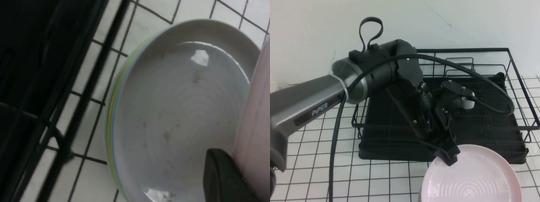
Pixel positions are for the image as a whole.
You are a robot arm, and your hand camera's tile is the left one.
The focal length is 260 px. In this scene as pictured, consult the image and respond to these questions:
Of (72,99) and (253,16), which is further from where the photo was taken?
(253,16)

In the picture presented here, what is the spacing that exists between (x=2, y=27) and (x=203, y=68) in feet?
0.617

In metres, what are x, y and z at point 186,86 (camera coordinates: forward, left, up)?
(0.251, -0.049, 0.017)

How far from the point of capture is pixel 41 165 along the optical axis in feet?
0.768

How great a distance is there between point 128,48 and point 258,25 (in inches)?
7.75

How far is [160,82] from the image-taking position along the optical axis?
0.790ft

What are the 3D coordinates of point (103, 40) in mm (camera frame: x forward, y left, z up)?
(259, 33, 64)

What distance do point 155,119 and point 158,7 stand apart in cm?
13.0

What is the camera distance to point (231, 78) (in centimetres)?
26.7

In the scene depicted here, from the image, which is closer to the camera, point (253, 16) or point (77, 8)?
point (77, 8)

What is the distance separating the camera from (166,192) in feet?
0.786

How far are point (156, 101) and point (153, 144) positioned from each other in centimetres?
4.0

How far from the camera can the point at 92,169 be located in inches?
9.93

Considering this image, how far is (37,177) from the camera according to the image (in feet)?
0.762

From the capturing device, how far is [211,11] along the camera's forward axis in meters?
0.315

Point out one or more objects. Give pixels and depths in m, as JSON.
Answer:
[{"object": "grey-blue plate", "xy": [177, 114], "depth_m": 0.249}]

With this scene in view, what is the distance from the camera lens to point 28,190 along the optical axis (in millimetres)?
230
